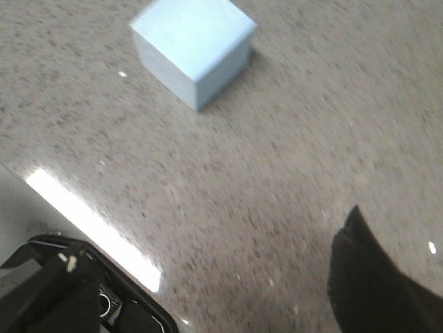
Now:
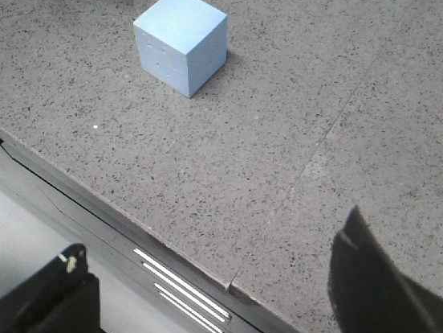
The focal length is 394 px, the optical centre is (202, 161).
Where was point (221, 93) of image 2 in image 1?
[235, 109]
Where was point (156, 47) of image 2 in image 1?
[158, 57]
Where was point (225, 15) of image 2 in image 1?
[250, 22]
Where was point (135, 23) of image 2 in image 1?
[134, 26]
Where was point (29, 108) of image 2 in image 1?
[2, 110]
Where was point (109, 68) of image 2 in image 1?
[102, 61]
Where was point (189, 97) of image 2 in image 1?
[197, 112]
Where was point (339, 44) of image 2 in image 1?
[395, 52]
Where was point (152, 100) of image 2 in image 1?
[151, 111]
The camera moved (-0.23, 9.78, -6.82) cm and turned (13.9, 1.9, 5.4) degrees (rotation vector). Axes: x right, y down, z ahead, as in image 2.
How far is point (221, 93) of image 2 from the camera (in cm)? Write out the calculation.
In image 1: (235, 109)
Lens distortion: small
With the camera's turn undone = (235, 109) rotated by (-13.9, -1.9, -5.4) degrees = (221, 203)
Shift in y = 203 - 93 = 110 px
Pixels from centre = 203 - 161 = 42 px
Depth = (focal length * move down - pixels from centre * move ahead) / shift = (394 * 9.78 - 42 * (-6.82)) / 110 = (3853.32 - (-286.44)) / 110 = 4139.76 / 110 = 37.6 cm
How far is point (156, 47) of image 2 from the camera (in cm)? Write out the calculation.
In image 1: (158, 57)
Lens distortion: small
With the camera's turn undone = (158, 57) rotated by (-13.9, -1.9, -5.4) degrees = (141, 160)
Shift in y = 160 - 47 = 113 px
Pixels from centre = 160 - 161 = -1 px
Depth = (focal length * move down - pixels from centre * move ahead) / shift = (394 * 9.78 - (-1) * (-6.82)) / 113 = (3853.32 - 6.82) / 113 = 3846.5 / 113 = 34.0 cm
